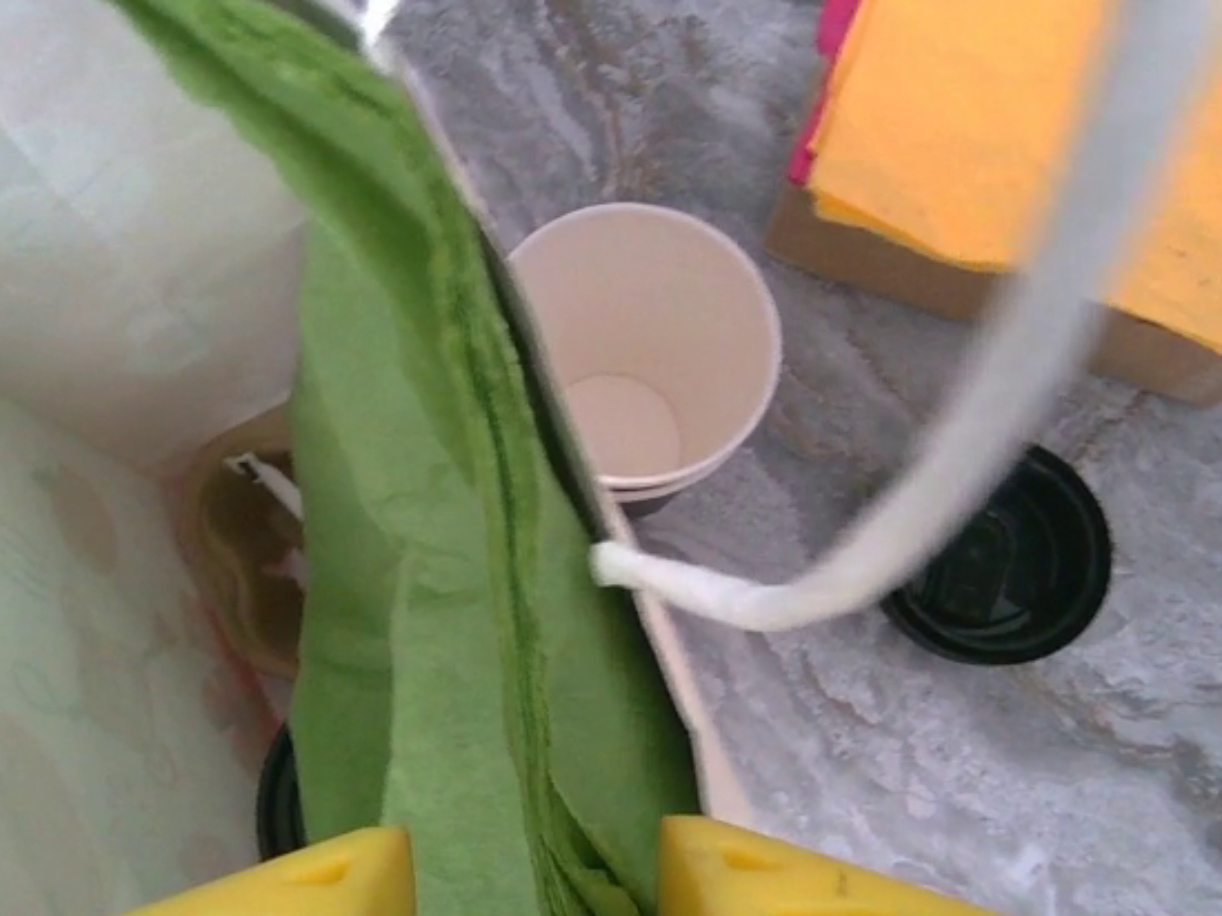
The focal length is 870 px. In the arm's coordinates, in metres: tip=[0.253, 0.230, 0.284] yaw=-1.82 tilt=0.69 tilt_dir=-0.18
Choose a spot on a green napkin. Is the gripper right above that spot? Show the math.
Green napkin: pixel (483, 705)
Going straight down, the gripper lands at: (537, 863)
Gap right in the picture ≈ -0.013 m
Gap up in the picture ≈ 0.020 m
Picture right, in the arm's axes = (cos(yaw), sin(yaw)) = (cos(-1.82), sin(-1.82)) = (-0.247, -0.969)
Picture up, in the arm's axes = (-sin(yaw), cos(yaw)) = (0.969, -0.247)
Move = gap right × picture right + gap up × picture up = -0.013 × (-0.247, -0.969) + 0.020 × (0.969, -0.247) = (0.023, 0.008) m
Target = tip + move = (0.253, 0.230) + (0.023, 0.008) = (0.276, 0.238) m
Distance to move = √(0.023² + 0.008²) = 0.024 m
Lined up (within 0.02 m)? 0.024 ≥ 0.02, so no
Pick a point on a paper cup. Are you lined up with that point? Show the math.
Paper cup: pixel (654, 312)
Going straight down, the gripper lands at: (537, 863)
Gap right in the picture ≈ 0.032 m
Gap up in the picture ≈ 0.153 m
Picture right, in the arm's axes = (cos(yaw), sin(yaw)) = (cos(-1.82), sin(-1.82)) = (-0.247, -0.969)
Picture up, in the arm's axes = (-sin(yaw), cos(yaw)) = (0.969, -0.247)
Move = gap right × picture right + gap up × picture up = 0.032 × (-0.247, -0.969) + 0.153 × (0.969, -0.247) = (0.140, -0.069) m
Target = tip + move = (0.253, 0.230) + (0.140, -0.069) = (0.393, 0.161) m
Distance to move = √(0.140² + (-0.069)²) = 0.156 m
Lined up (within 0.02 m)? 0.156 ≥ 0.02, so no
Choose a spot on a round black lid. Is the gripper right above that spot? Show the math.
Round black lid: pixel (1016, 588)
Going straight down, the gripper lands at: (537, 863)
Gap right in the picture ≈ 0.180 m
Gap up in the picture ≈ 0.073 m
Picture right, in the arm's axes = (cos(yaw), sin(yaw)) = (cos(-1.82), sin(-1.82)) = (-0.247, -0.969)
Picture up, in the arm's axes = (-sin(yaw), cos(yaw)) = (0.969, -0.247)
Move = gap right × picture right + gap up × picture up = 0.180 × (-0.247, -0.969) + 0.073 × (0.969, -0.247) = (0.026, -0.192) m
Target = tip + move = (0.253, 0.230) + (0.026, -0.192) = (0.279, 0.038) m
Distance to move = √(0.026² + (-0.192)²) = 0.194 m
Lined up (within 0.02 m)? 0.194 ≥ 0.02, so no
